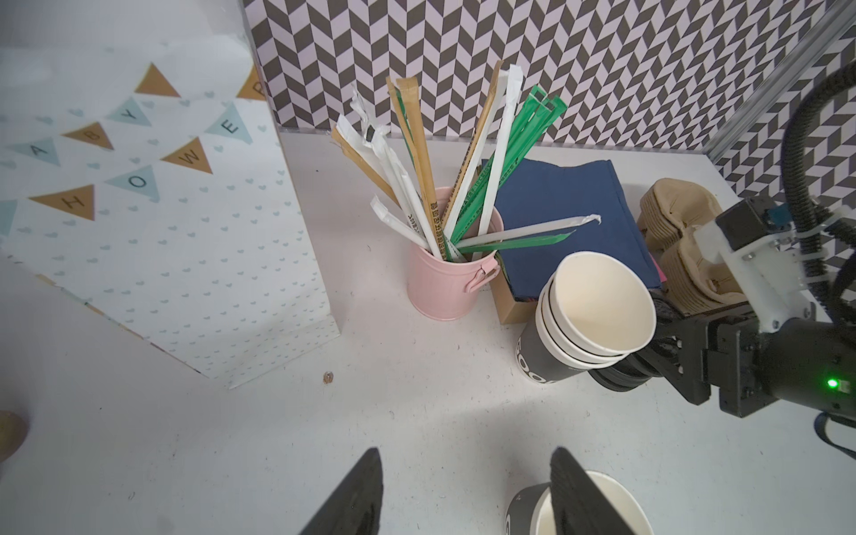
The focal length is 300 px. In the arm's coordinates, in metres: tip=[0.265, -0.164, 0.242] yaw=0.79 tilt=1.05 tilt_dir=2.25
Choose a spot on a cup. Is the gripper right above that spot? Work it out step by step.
Cup: pixel (444, 285)
Going straight down, the gripper lands at: (407, 482)
Offset right in the image ≈ 0.019 m
Offset up in the image ≈ 0.157 m
Image right, in the arm's axes = (cos(yaw), sin(yaw)) = (cos(0.79), sin(0.79)) = (0.704, 0.710)
Image up, in the arm's axes = (-sin(yaw), cos(yaw)) = (-0.710, 0.704)
Move = offset right · image right + offset up · image up = 0.019 · (0.704, 0.710) + 0.157 · (-0.710, 0.704) = (-0.098, 0.124) m
Target = tip + move = (0.265, -0.164) + (-0.098, 0.124) = (0.167, -0.040) m
Length of the move = √((-0.098)² + 0.124²) = 0.158 m
Lined up (within 0.02 m)? 0.158 ≥ 0.02, so no
